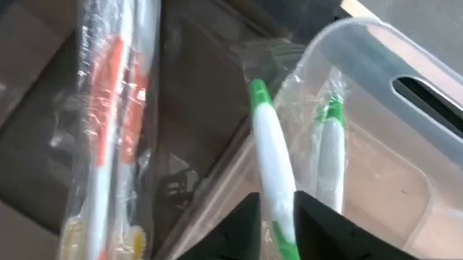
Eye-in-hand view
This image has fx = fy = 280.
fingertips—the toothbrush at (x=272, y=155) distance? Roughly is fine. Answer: 2 centimeters
